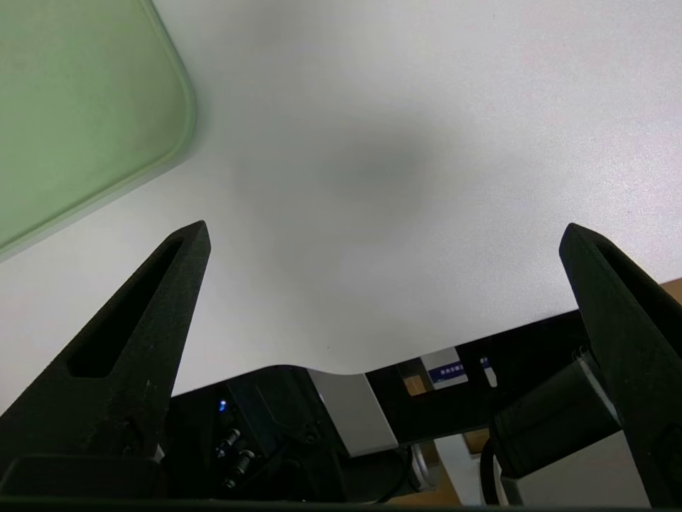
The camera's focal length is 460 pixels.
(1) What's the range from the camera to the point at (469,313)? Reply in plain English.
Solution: Maybe 26.4cm.
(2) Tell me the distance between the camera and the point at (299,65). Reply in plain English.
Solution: That's 24.3cm.
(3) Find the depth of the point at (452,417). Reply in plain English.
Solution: The point at (452,417) sits about 39.9cm away.
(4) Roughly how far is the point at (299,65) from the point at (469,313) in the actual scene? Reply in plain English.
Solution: My estimate is 16.6cm.
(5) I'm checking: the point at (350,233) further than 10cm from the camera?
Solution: Yep
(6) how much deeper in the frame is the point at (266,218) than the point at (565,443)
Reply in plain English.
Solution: About 4.4cm further away.
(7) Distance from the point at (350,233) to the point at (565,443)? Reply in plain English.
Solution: 15.6cm
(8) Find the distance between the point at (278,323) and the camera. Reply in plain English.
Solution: It's about 29.5cm away.
